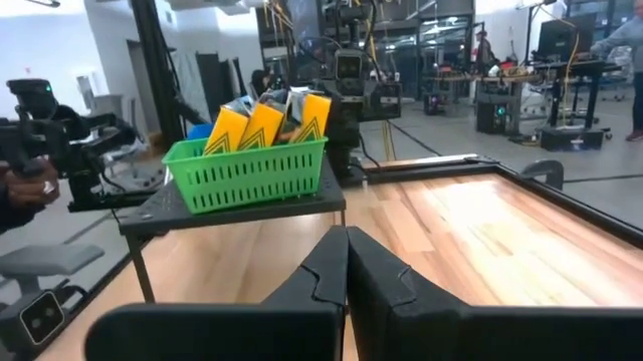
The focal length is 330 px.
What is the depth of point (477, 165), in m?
0.770
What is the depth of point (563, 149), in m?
3.677
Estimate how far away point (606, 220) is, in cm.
47.4
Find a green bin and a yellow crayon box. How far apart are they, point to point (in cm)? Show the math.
Green bin: at (246, 176), depth: about 30.4 cm
Yellow crayon box: at (231, 125), depth: about 29.1 cm
Offset across the image: about 4.7 cm
Depth offset = 30.4 - 29.1 = 1.3 cm
Total distance = sqrt(offset across the image^2 + depth offset^2) = sqrt(4.7^2 + 1.3^2) = 4.9 cm
